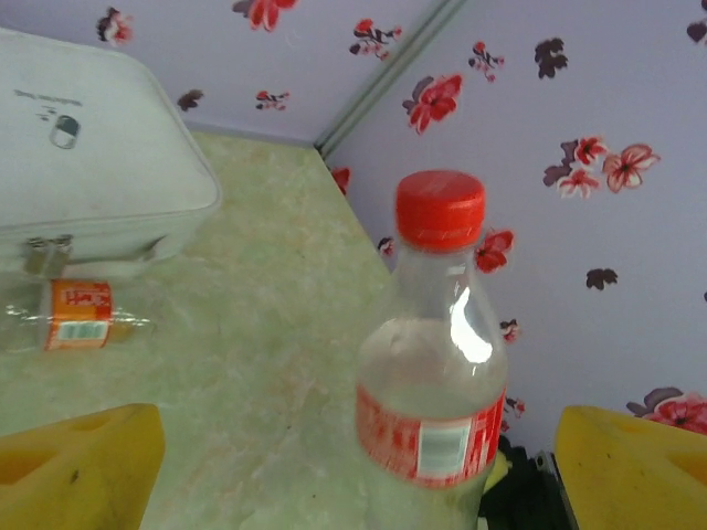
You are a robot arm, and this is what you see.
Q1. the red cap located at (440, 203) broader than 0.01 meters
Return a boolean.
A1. True

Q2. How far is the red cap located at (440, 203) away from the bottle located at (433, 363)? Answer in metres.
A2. About 0.062 meters apart.

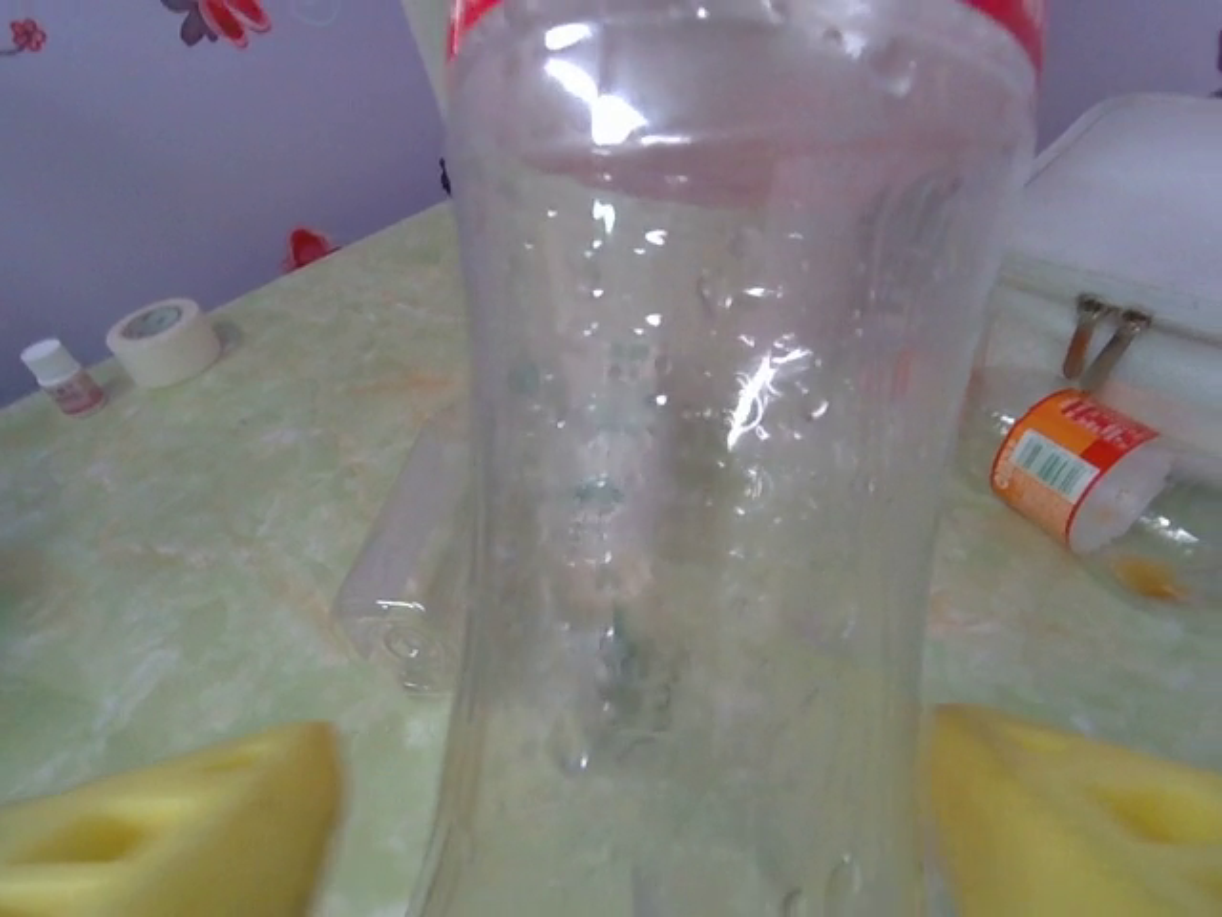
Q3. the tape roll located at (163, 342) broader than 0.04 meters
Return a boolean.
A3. True

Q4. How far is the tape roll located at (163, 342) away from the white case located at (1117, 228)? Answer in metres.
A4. About 0.586 meters apart.

